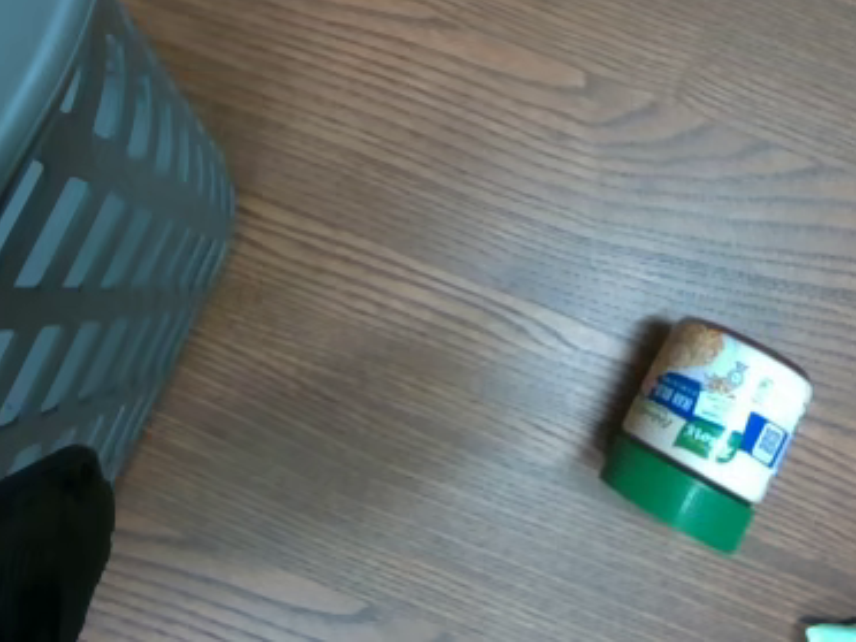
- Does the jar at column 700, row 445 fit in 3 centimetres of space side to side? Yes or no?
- no
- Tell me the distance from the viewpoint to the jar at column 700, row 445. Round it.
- 31 centimetres
